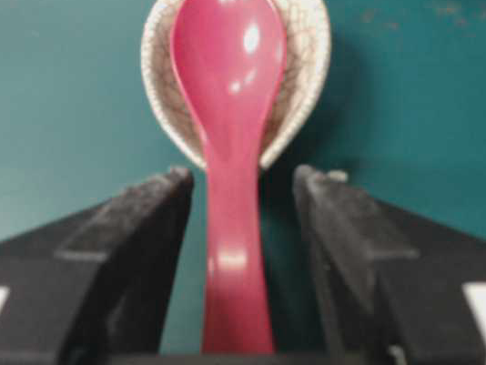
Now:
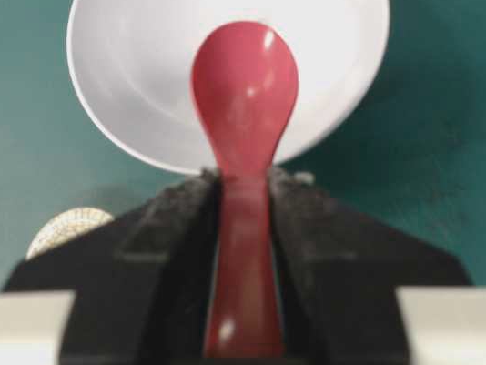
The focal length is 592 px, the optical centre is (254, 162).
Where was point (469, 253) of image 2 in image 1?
out of view
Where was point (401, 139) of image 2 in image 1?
out of view
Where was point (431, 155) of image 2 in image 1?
out of view
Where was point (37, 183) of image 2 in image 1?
out of view
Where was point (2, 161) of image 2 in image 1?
out of view
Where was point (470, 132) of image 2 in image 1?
out of view
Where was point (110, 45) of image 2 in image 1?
out of view
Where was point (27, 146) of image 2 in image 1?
out of view
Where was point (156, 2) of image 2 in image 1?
out of view
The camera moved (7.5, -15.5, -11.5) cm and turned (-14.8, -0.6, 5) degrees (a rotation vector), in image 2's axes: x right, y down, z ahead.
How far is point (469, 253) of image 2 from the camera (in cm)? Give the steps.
In image 1: out of view, so can't triangulate
Estimated depth ≈ 30.5 cm
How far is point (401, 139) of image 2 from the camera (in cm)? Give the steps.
In image 1: out of view, so can't triangulate
Estimated depth ≈ 33.1 cm
